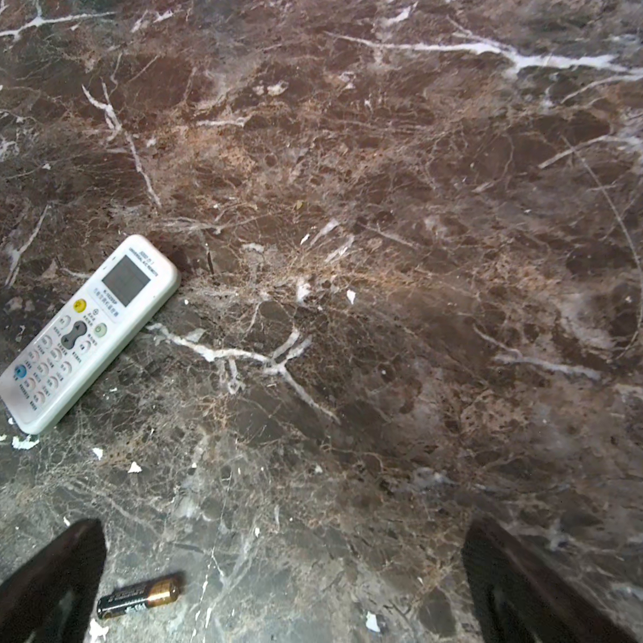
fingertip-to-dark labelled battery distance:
14.0 cm
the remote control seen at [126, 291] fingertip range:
18.7 cm
